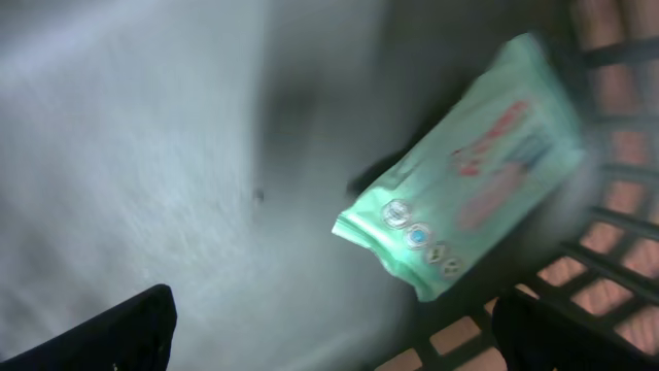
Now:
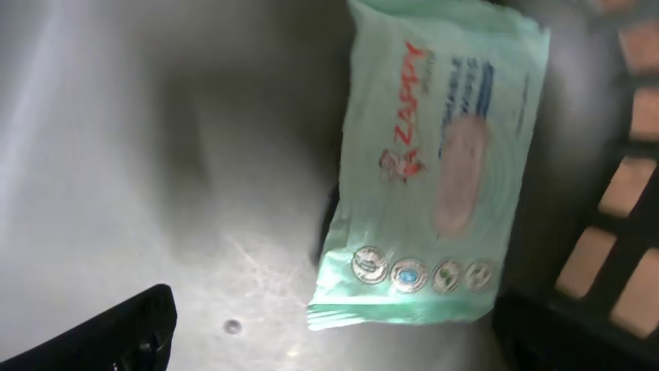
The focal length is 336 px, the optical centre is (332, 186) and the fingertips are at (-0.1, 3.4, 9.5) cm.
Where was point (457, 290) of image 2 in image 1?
[434, 268]
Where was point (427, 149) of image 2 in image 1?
[486, 166]
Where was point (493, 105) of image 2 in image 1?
[534, 170]
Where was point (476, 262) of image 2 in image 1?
[456, 258]
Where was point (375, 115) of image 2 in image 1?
[472, 124]
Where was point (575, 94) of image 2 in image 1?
[569, 200]
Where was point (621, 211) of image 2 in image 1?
[551, 283]
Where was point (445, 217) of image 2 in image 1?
[463, 216]
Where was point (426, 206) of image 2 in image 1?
[460, 200]
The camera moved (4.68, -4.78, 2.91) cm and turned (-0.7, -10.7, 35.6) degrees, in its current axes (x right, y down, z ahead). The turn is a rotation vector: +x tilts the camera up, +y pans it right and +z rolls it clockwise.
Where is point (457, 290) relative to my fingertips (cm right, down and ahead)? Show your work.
In image 1: (434, 268)
Lens distortion: small
With the camera's turn undone = (434, 268) rotated by (0.7, 10.7, -35.6) degrees = (535, 170)
Shift in y = 170 - 290 = -120 px
Pixels from centre = 170 - 186 = -16 px
Depth = (focal length × move down - pixels from centre × move ahead) / shift = (336 × (-4.78) - (-16) × 2.91) / (-120) = (-1606.08 - (-46.56)) / (-120) = -1559.52 / (-120) = 13.0 cm
Right of the camera = (x - centre x) × depth / focal length = (457 - 332) × 13.0 / 336 = 4.8 cm
Down from the camera = (y - centre y) × depth / focal length = (290 - 186) × 13.0 / 336 = 4.0 cm
From the fingertips = (right, down, depth) - fingertips = (4.8, 4.0, 13.0) - (-0.1, 3.4, 9.5) = (4.9, 0.6, 3.5) cm
Between the fingers? no
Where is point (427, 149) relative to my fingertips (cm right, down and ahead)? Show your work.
In image 1: (486, 166)
Lens distortion: small
With the camera's turn undone = (486, 166) rotated by (0.7, 10.7, -35.6) degrees = (518, 45)
Shift in y = 45 - 149 = -104 px
Pixels from centre = 45 - 186 = -141 px
Depth = (focal length × move down - pixels from centre × move ahead) / shift = (336 × (-4.78) - (-141) × 2.91) / (-104) = (-1606.08 - (-410.31)) / (-104) = -1195.77 / (-104) = 11.5 cm
Right of the camera = (x - centre x) × depth / focal length = (427 - 332) × 11.5 / 336 = 3.3 cm
Down from the camera = (y - centre y) × depth / focal length = (149 - 186) × 11.5 / 336 = -1.3 cm
From the fingertips = (right, down, depth) - fingertips = (3.3, -1.3, 11.5) - (-0.1, 3.4, 9.5) = (3.4, -4.7, 2.0) cm
Between the fingers? no
